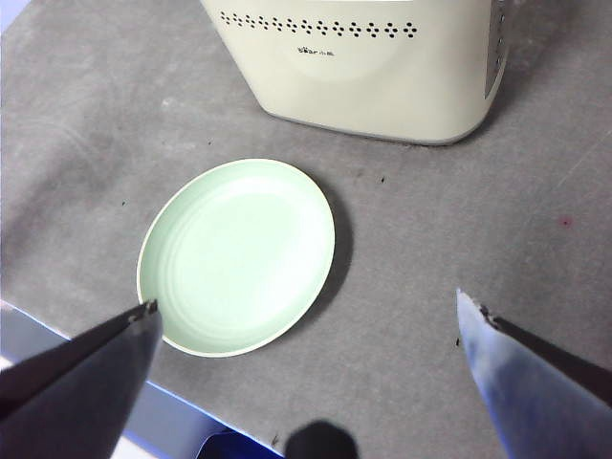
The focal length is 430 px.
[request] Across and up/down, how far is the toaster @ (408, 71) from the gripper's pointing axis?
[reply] 7.2cm right / 6.5cm up
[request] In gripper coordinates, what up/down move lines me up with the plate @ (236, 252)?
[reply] 10.0cm down
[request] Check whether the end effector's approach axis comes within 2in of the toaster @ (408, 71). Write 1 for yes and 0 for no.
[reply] 0
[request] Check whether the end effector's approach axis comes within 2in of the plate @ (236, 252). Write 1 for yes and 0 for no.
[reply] 0
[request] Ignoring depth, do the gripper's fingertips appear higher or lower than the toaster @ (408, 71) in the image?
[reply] lower
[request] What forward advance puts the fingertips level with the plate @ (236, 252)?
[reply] 26.3cm
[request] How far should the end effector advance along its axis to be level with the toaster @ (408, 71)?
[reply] 23.1cm
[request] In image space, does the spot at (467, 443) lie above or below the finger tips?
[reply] below
